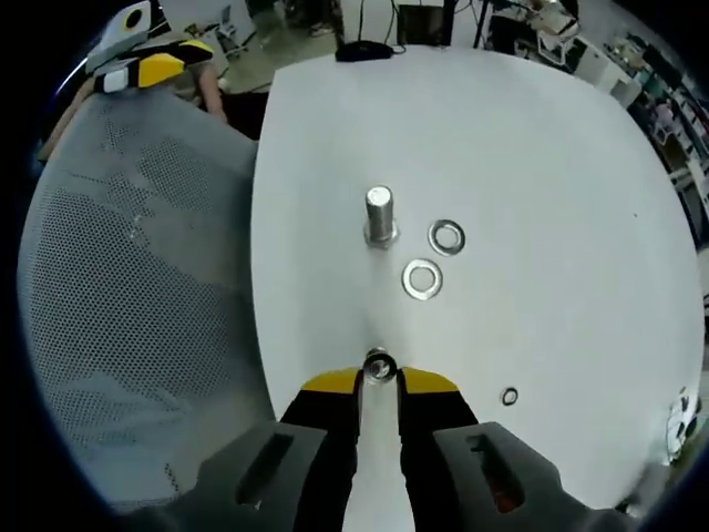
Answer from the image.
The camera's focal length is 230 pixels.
how far between the spot at (299, 448) and the spot at (376, 91)
Use millimetres. 401 mm
How far is the spot at (299, 448) from me, looking through this camera? Use millimetres. 46 mm
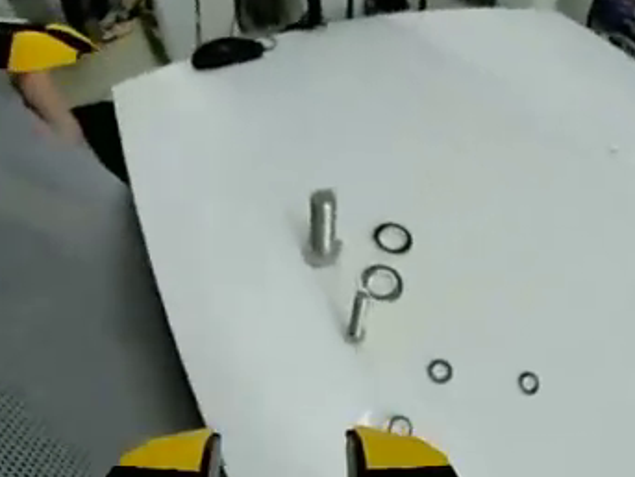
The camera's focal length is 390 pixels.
how far between the spot at (332, 69) and the spot at (447, 305)
Use millimetres. 388 mm
How far is the spot at (332, 69) from me, looking through this camera? Use millimetres. 534 mm
